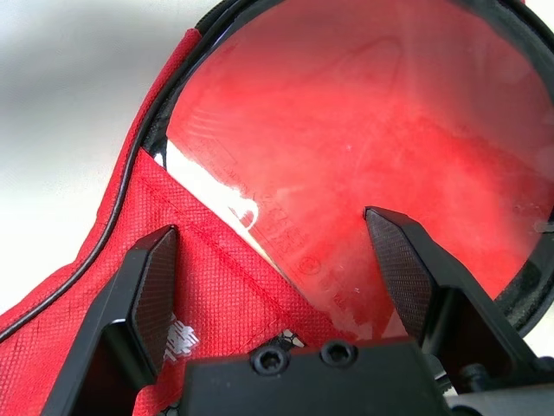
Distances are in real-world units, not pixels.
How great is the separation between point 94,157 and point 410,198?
5.27 inches

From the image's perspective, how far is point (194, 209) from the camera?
13.2cm

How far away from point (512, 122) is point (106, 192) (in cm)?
17.6

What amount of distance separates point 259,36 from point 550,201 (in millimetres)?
143

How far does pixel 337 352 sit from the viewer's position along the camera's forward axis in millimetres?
65

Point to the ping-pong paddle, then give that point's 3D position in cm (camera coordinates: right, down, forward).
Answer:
[363,147], at (3.9, -2.5, 14.5)

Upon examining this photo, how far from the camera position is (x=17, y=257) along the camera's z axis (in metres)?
0.135

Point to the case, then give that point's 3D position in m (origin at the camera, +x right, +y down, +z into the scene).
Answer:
[217, 295], at (-0.020, 0.033, 0.126)

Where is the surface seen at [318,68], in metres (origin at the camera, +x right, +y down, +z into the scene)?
(0.020, -0.060, 0.148)

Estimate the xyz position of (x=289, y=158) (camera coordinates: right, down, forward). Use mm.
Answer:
(7, -21, 142)

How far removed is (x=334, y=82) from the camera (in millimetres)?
148

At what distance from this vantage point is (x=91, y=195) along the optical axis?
5.50 inches

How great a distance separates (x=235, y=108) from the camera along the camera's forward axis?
0.465 ft

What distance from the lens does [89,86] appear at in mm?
147

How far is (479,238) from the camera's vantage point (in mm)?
141
